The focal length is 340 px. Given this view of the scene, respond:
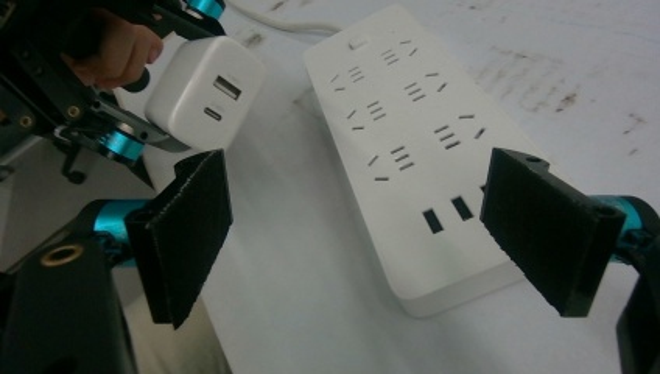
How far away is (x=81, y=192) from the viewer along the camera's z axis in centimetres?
184.1

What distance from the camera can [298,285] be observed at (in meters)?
0.194

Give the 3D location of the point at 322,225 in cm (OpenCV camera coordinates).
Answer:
(-0.4, 2.4, 21.0)

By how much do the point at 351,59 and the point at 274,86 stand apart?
100 mm

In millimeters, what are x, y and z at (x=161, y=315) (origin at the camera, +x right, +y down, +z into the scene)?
(-38, 29, 76)

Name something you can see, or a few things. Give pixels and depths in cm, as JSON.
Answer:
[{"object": "strip", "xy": [413, 133], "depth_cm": 18.5}]

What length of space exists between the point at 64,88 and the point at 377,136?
0.501 feet

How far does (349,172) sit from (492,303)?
94 millimetres

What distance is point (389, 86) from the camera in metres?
0.213

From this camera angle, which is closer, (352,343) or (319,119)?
(352,343)

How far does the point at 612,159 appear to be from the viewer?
0.547 feet

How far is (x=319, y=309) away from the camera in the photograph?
0.181 meters

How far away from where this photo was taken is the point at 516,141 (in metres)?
0.158

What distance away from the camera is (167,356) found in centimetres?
35.1

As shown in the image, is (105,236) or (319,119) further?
(319,119)

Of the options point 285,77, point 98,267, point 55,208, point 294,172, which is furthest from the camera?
point 55,208

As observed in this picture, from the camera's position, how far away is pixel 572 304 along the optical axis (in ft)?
0.244

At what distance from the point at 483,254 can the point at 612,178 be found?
85 millimetres
